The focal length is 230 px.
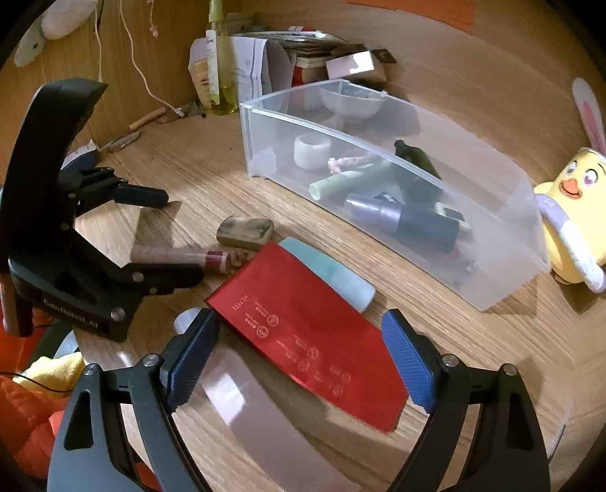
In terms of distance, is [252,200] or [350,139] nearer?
[350,139]

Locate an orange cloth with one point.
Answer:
[27,416]

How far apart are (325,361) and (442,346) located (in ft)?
0.28

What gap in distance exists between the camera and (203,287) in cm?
15.2

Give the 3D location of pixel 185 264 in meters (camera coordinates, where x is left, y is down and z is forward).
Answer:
(0.071, 0.008, 0.134)

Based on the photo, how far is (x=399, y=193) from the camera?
0.14 m

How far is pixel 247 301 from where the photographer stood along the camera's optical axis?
0.12 m

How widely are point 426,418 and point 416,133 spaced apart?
28.0cm

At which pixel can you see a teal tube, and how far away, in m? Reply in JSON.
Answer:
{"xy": [333, 273], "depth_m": 0.146}

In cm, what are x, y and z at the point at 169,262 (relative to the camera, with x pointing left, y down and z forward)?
(9.3, 0.8, 14.9)

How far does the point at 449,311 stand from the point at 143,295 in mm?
203

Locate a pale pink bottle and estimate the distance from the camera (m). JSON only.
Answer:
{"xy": [265, 416], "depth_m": 0.096}

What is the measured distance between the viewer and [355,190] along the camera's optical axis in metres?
0.16

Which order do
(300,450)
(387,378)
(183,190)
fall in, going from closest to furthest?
1. (300,450)
2. (387,378)
3. (183,190)

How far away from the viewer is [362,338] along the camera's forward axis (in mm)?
122

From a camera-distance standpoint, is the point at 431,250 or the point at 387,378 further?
the point at 431,250

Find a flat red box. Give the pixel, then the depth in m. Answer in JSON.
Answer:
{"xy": [311, 333], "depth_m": 0.114}

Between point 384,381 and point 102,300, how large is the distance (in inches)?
6.16

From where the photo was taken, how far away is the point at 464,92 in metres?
0.22

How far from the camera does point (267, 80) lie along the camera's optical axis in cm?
26.4

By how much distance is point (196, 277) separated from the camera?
0.465 feet
